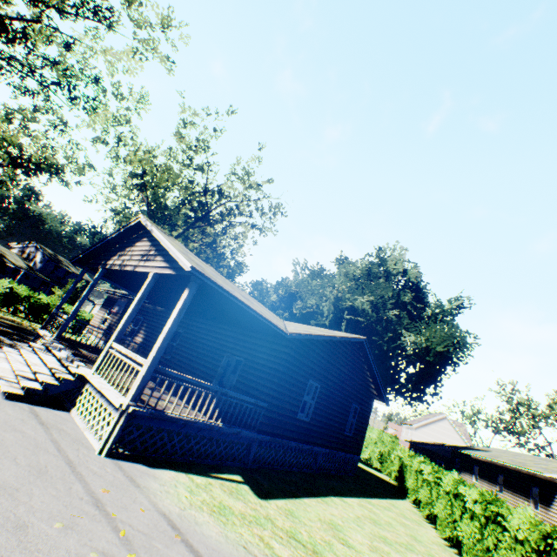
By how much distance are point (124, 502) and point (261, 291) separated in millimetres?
37009

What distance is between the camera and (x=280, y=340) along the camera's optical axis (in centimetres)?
1121

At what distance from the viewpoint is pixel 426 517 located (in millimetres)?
12508

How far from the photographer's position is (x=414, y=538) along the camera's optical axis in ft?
31.2

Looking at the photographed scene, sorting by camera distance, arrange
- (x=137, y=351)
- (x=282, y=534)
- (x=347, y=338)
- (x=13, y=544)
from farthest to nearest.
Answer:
(x=137, y=351) → (x=347, y=338) → (x=282, y=534) → (x=13, y=544)

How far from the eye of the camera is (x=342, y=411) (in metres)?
14.4

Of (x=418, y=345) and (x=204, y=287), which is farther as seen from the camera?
(x=418, y=345)

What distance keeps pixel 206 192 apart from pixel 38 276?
38.9m

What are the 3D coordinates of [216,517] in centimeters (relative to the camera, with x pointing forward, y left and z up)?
(555, 124, -476)

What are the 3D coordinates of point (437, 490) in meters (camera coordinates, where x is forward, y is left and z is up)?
(12.21, -6.96, -9.29)

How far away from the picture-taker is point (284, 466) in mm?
11086

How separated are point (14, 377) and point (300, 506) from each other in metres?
9.02

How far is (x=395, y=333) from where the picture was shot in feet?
125

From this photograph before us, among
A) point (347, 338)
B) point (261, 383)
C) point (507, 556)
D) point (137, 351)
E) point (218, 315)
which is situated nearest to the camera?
point (507, 556)

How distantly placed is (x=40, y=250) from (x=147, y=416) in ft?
208

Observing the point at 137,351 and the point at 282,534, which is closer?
the point at 282,534

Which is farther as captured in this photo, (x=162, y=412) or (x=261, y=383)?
(x=261, y=383)

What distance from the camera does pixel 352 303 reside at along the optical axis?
3262 centimetres

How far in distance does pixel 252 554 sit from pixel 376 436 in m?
21.8

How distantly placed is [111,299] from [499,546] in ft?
84.9

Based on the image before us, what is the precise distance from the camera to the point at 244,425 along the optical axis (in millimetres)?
10148

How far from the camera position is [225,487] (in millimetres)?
7125

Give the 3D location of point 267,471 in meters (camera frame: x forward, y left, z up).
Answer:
(10.02, 0.39, -6.93)
